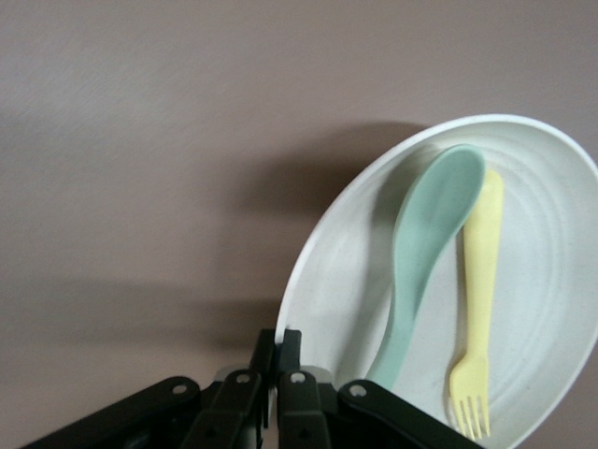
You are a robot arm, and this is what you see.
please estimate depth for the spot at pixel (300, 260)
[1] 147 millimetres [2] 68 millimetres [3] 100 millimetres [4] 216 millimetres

[1] 147 millimetres

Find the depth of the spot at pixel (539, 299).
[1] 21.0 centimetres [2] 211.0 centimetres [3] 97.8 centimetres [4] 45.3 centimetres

[1] 21.0 centimetres

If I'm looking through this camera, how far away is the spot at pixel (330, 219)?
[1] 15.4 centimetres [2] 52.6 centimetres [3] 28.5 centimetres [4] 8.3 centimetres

[1] 15.4 centimetres

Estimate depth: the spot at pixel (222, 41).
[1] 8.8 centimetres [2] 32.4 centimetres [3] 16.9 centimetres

[3] 16.9 centimetres

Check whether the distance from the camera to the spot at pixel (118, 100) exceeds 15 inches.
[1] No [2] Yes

[1] No

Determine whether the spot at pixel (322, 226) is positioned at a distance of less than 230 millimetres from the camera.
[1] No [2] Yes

[2] Yes

